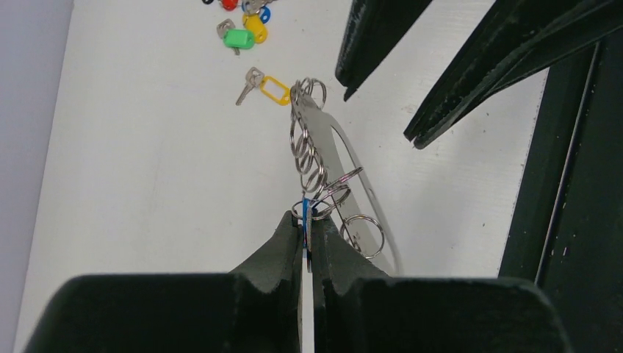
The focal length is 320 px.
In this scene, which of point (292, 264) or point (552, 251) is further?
point (552, 251)

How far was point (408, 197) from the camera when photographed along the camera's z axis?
334 mm

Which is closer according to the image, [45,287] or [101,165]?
[101,165]

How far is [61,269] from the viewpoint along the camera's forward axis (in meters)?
0.534

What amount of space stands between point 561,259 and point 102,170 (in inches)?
23.95

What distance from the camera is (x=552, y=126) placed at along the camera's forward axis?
0.956ft

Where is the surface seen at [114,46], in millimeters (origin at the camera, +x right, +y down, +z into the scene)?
(-314, -208, 493)

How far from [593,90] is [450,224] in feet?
0.565

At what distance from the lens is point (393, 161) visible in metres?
0.340

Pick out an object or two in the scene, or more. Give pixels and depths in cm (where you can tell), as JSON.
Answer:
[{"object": "yellow tag", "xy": [274, 90], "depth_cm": 39.1}, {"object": "black base rail", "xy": [566, 220], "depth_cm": 28.7}, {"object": "blue-tagged key", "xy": [305, 213]}, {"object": "keyring", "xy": [312, 179]}]

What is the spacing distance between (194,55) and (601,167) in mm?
476

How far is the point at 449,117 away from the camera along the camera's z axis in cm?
8.9

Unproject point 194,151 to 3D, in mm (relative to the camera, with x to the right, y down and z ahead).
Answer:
(-166, -39, 436)

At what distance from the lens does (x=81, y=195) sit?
51.8 centimetres

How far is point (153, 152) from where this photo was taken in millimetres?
462

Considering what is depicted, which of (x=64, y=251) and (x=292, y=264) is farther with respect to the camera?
(x=64, y=251)

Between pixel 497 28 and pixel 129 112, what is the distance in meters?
0.528

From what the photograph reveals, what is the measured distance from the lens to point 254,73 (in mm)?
402
